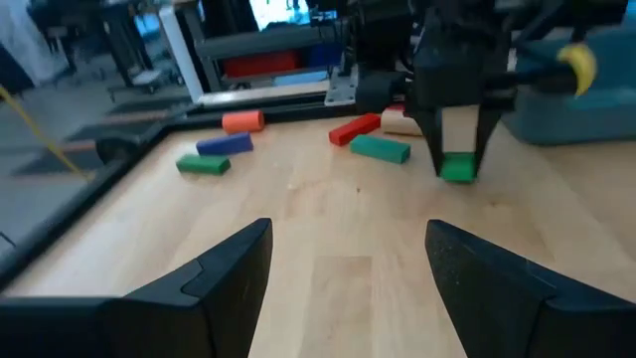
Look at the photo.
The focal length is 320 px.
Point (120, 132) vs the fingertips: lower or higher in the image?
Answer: Higher.
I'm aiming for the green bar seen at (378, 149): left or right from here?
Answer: Right.
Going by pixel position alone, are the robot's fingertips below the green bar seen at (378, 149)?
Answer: Yes.
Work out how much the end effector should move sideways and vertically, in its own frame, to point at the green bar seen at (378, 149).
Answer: 2.3 inches to the right, 1.6 inches down.
